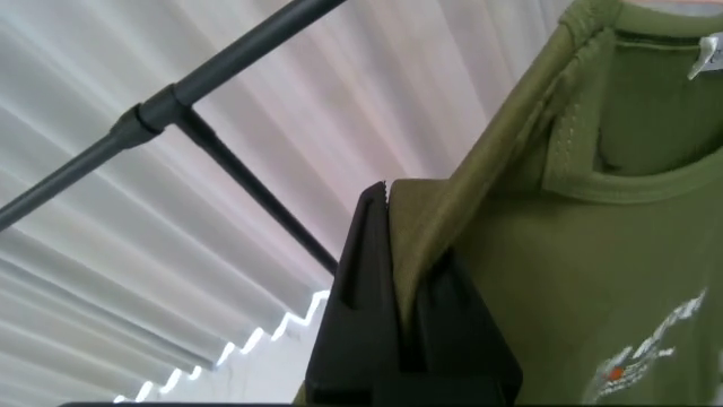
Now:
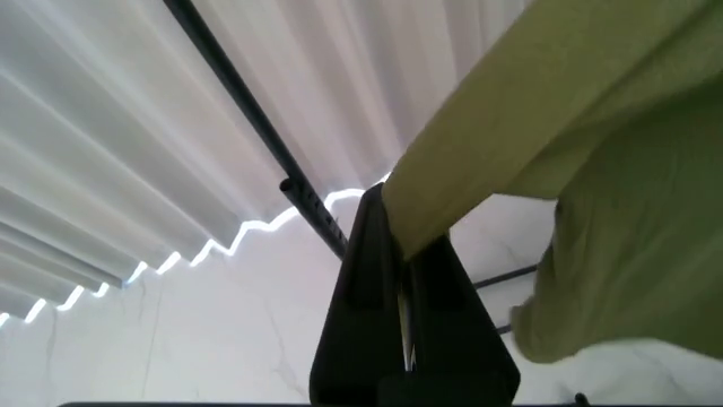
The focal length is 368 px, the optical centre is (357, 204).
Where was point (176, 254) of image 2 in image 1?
[259, 330]
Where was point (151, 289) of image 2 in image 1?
[238, 371]
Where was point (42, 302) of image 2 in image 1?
[149, 385]
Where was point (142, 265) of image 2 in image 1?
[230, 345]
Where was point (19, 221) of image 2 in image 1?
[131, 315]
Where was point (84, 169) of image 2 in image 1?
[178, 268]
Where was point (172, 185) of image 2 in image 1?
[249, 273]
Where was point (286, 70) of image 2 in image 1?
[337, 163]
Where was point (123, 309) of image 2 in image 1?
[214, 389]
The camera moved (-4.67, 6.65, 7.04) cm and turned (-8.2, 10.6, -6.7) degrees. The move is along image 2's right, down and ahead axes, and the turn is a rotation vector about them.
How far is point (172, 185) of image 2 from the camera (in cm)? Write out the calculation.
In image 1: (249, 273)
Lens distortion: small
Without the rotation = (249, 273) rotated by (8.2, -10.6, 6.7) degrees = (167, 205)
Parallax in y = 205 - 185 = 20 px
Pixels from centre = 205 - 204 = 1 px
Depth = (focal length * move down - pixels from centre * move ahead) / parallax = (368 * 6.65 - 1 * 7.04) / 20 = (2447.2 - 7.04) / 20 = 2440.16 / 20 = 122.0 cm
